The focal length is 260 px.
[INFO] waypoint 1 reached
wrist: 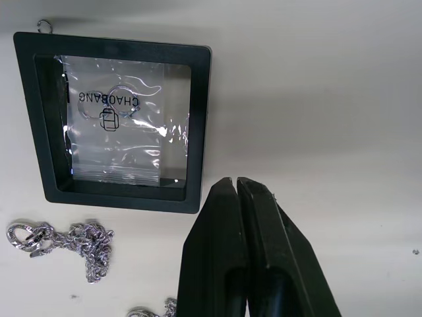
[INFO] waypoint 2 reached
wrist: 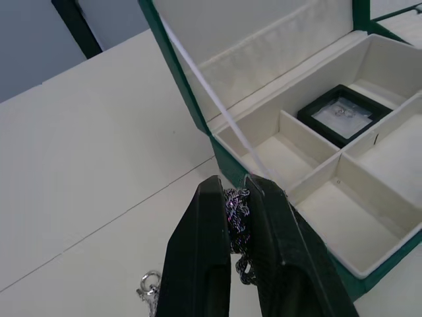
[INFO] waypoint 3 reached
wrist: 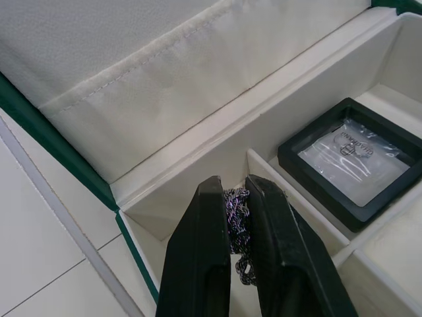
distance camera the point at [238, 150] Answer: The range from the camera to the point at [238, 150] is 0.157 metres.
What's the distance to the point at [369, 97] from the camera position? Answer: The distance from the camera to the point at [369, 97] is 0.202 metres.
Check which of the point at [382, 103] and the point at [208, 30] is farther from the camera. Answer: As for the point at [382, 103] and the point at [208, 30], the farther away is the point at [382, 103].
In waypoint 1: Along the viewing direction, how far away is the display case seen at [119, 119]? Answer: The display case seen at [119, 119] has a depth from the camera of 0.118 metres.
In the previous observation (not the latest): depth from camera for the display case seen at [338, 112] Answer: The z-distance from the camera to the display case seen at [338, 112] is 0.283 metres.
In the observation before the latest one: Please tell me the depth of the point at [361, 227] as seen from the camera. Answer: Looking through the camera, the point at [361, 227] is about 0.215 metres away.
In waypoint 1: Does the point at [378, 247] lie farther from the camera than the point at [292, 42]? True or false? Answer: true
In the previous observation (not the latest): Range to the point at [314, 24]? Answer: Relative to the camera, the point at [314, 24] sits at a depth of 0.272 metres.
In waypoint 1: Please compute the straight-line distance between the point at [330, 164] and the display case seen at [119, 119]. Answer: A straight line from the point at [330, 164] to the display case seen at [119, 119] would be 0.105 metres long.
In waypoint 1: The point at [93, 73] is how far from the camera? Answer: Seen from the camera, the point at [93, 73] lies at a depth of 0.109 metres.
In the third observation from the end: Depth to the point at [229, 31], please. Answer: The depth at the point at [229, 31] is 0.107 metres.
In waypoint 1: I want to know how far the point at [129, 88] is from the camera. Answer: The depth of the point at [129, 88] is 0.111 metres.
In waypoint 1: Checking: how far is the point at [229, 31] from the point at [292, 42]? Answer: In the real scene, the point at [229, 31] and the point at [292, 42] are separated by 0.027 metres, point to point.
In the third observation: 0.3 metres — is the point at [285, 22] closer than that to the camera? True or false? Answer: true
